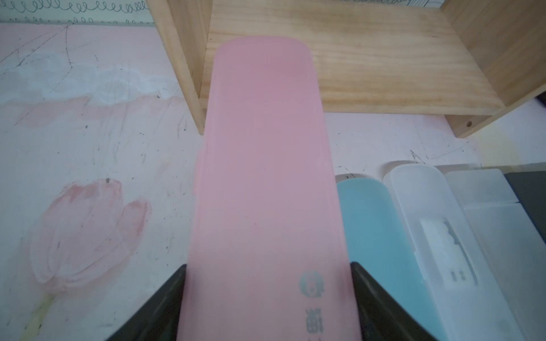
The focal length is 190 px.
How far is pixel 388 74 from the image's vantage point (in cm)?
24.4

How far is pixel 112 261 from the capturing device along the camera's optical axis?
0.635 feet

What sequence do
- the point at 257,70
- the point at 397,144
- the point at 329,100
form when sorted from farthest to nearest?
1. the point at 397,144
2. the point at 329,100
3. the point at 257,70

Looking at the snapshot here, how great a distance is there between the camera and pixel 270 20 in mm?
268

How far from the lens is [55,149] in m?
0.24

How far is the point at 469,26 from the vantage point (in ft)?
0.91

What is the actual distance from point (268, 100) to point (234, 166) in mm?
50

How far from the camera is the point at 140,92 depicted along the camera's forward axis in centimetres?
28.4

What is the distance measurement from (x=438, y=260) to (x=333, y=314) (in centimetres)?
19.8

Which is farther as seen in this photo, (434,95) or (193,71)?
(434,95)

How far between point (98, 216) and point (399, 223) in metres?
0.34

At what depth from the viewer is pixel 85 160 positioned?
0.23m

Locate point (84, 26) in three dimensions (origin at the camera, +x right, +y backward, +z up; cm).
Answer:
(-32.2, -33.3, 22.8)

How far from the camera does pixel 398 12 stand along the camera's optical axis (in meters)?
0.30

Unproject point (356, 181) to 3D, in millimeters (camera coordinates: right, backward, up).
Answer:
(107, -235, -18)

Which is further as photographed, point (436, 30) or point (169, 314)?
point (436, 30)

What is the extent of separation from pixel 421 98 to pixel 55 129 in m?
0.46
